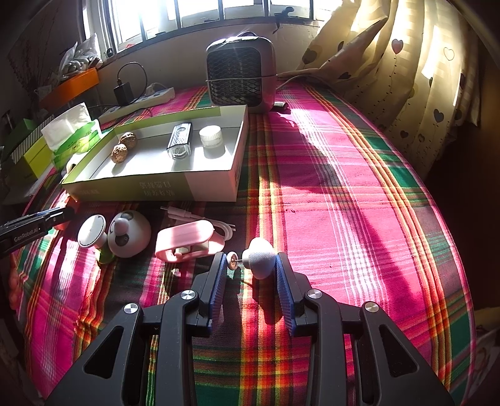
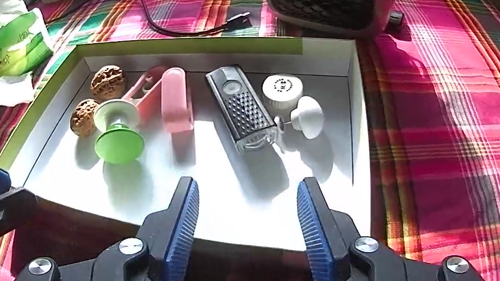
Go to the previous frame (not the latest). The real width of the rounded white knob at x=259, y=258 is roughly 2.0 cm.
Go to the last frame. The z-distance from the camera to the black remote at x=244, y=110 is 19.2 cm.
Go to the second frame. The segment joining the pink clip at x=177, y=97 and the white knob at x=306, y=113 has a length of 8.6 cm.
